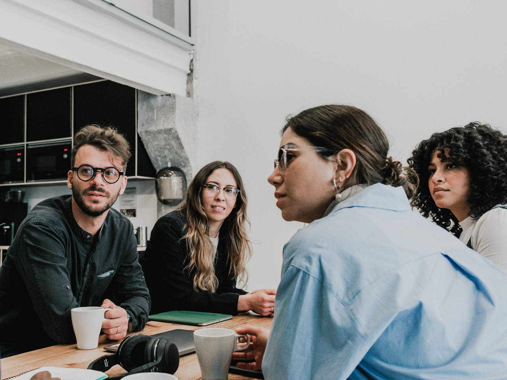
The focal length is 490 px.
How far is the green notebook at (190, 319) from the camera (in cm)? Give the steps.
Endpoints: (150, 314), (224, 320)
Actual size ≈ 27.4 cm
Size in pixels = √((224 - 150)² + (320 - 314)²) = 74 px
Distance from the camera = focal length × actual size / size in pixels = 490 × 27.4 / 74 = 181.4 cm
